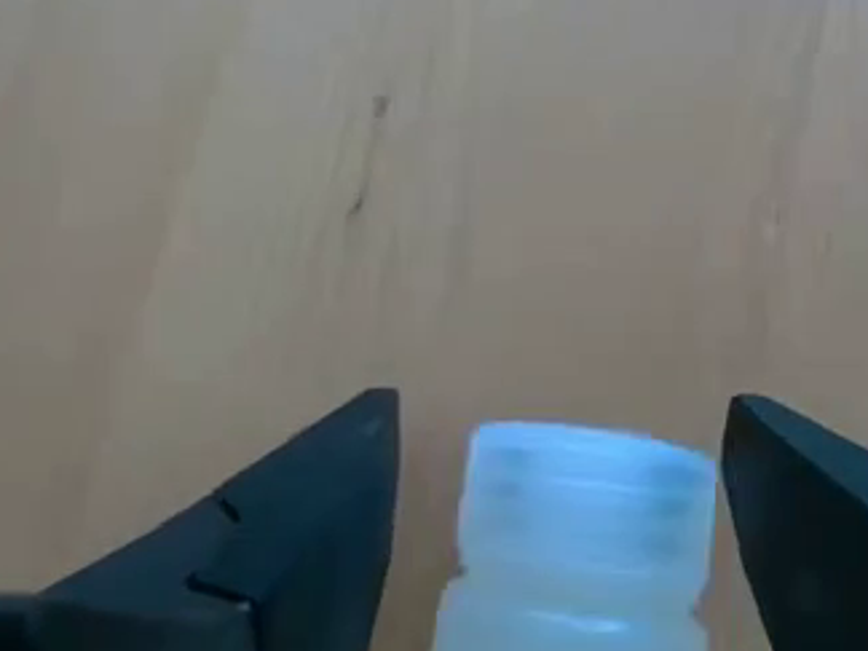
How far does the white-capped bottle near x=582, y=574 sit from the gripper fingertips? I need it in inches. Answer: 0.7
